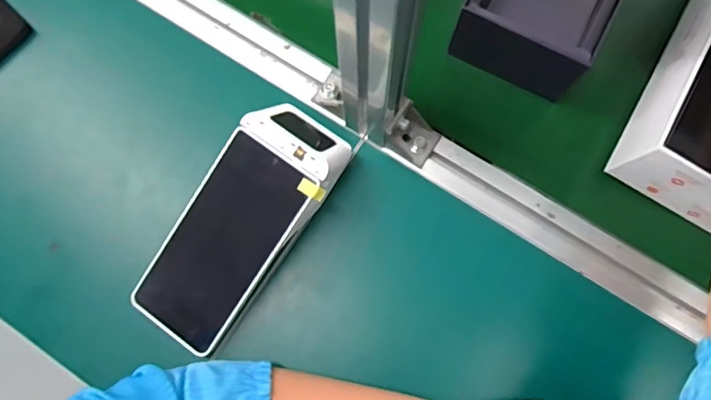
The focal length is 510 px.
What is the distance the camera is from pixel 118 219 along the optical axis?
0.445 meters

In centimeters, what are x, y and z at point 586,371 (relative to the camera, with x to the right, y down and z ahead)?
(19.1, 14.2, 42.5)

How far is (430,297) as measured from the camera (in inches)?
17.27

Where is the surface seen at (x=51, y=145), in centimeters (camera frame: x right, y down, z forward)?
(-26.6, -4.7, 45.0)

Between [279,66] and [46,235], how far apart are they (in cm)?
25.6

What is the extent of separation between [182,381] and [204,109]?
230 millimetres

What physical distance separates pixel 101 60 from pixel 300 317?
289 millimetres

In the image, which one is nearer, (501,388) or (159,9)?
(501,388)

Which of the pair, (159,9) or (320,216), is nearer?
(320,216)

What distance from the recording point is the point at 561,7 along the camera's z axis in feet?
1.468

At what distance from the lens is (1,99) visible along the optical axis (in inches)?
18.38

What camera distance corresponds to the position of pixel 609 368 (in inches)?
16.69

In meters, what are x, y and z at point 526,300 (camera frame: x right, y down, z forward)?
(0.144, 0.084, 0.432)

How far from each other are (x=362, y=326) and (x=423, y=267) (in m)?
0.071

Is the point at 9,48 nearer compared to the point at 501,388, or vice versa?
the point at 501,388

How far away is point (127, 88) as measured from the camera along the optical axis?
1.503ft

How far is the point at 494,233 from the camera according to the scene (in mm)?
438

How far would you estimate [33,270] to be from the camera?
0.441 meters

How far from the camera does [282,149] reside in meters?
0.387

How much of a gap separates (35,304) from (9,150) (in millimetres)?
136

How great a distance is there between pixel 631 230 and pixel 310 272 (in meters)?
0.315
